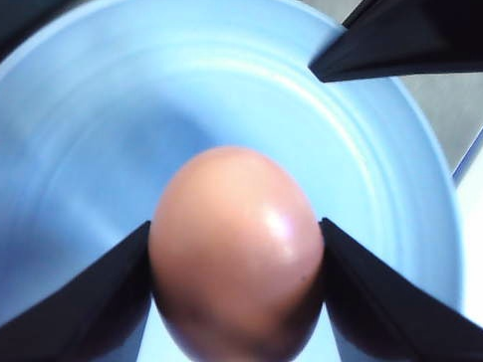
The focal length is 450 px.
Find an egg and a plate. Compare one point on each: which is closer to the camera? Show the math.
Egg: pixel (236, 243), depth ≈ 9.2 cm
Plate: pixel (161, 73), depth ≈ 20.0 cm
Depths: 9.2 < 20.0
Answer: egg
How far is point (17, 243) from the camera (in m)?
0.174
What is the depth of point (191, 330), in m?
0.093
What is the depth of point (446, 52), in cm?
18.0
